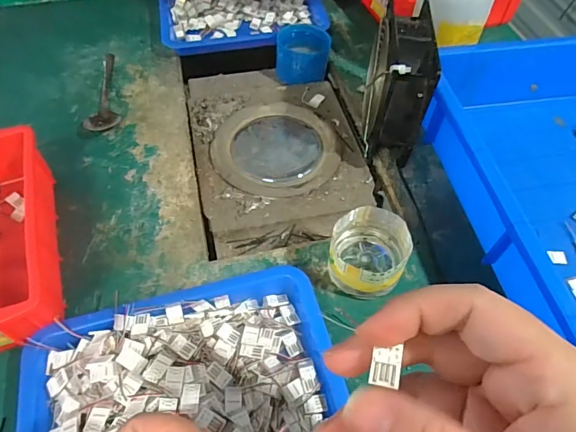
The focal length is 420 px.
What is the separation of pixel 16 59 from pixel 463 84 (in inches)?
20.62

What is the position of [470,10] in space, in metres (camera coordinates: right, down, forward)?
(0.175, -0.197, 0.406)

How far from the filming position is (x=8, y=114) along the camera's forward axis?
463 mm

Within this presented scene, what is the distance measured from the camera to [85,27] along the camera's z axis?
562 mm

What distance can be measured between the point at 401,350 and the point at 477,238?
25.2cm

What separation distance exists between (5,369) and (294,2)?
1.714ft

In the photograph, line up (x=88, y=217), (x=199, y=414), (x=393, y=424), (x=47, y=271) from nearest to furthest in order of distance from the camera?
(x=393, y=424)
(x=199, y=414)
(x=47, y=271)
(x=88, y=217)

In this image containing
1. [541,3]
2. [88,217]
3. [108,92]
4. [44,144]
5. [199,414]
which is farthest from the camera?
[541,3]

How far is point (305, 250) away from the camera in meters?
0.383

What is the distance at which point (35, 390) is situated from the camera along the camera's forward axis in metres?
0.290

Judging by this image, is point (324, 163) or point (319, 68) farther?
point (319, 68)

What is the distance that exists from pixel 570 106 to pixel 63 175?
0.544 metres

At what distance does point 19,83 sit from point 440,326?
536 mm

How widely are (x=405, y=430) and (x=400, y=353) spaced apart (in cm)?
3.2

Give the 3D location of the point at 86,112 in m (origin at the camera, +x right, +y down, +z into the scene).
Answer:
(-0.225, -0.115, 0.471)

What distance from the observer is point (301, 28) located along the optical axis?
0.501 m

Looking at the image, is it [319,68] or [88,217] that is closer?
[88,217]

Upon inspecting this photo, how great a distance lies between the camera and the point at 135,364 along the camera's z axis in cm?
29.3

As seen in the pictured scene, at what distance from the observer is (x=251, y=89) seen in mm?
509

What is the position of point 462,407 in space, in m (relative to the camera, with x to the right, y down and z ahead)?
(0.073, 0.080, 0.176)

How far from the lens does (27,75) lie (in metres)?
0.503

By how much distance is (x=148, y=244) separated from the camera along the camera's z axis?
385mm

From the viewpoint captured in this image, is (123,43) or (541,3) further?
(541,3)
